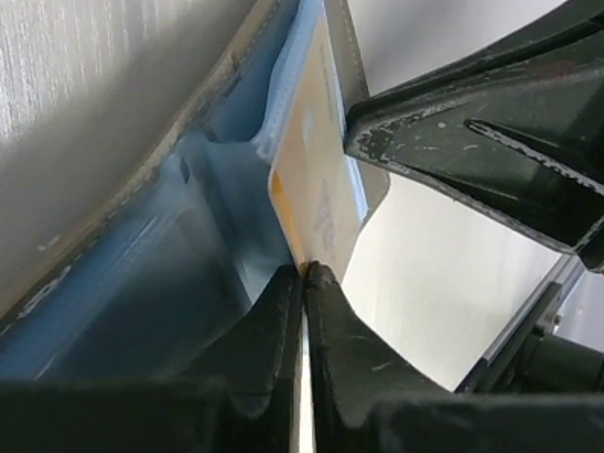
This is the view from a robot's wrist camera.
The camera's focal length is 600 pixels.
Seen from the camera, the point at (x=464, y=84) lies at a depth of 16.8 cm.
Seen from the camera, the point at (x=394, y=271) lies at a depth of 26.0 cm.
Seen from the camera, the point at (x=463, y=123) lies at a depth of 17.4 cm.
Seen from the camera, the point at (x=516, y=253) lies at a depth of 43.2 cm.
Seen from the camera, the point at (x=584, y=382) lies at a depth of 46.5 cm.
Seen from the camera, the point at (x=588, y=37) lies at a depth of 16.1 cm.
